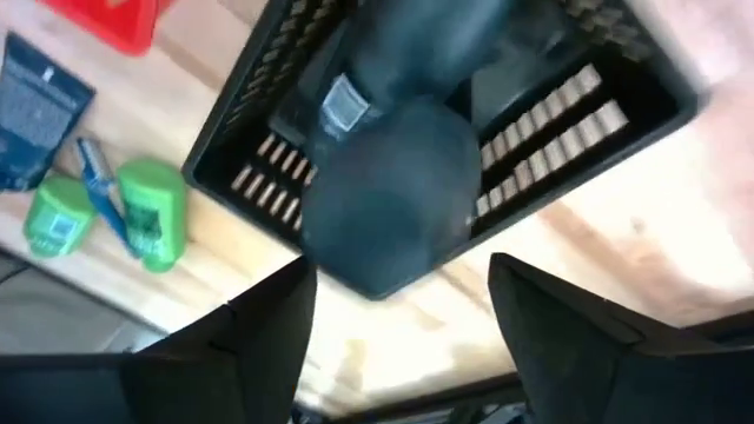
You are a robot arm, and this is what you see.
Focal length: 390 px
Given the wrist camera frame, should the end effector be moved up or down to point directly at the red basket at column 119, row 19?
=> up
Given the wrist camera frame, should the end effector be moved up or down to point directly at the black basket at column 614, row 101?
=> up
How far to the left or right of where the gripper is pointing is the black basket at column 614, row 101? Measure in cm. A rough figure will do.
=> 7 cm to the right
The gripper needs to line up with the red basket at column 119, row 19; what side-to-side move does that take? Measure in cm. A rough figure will do.
=> 10 cm to the left
